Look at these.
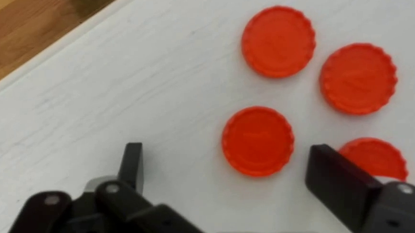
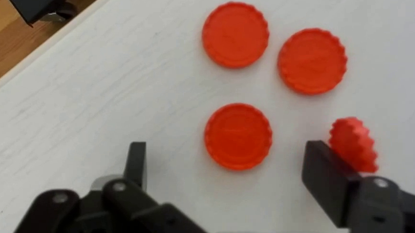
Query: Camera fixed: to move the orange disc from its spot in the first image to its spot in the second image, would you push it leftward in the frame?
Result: Yes.
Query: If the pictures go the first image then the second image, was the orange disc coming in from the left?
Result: No.
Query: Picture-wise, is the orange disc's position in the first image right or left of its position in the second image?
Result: Right.
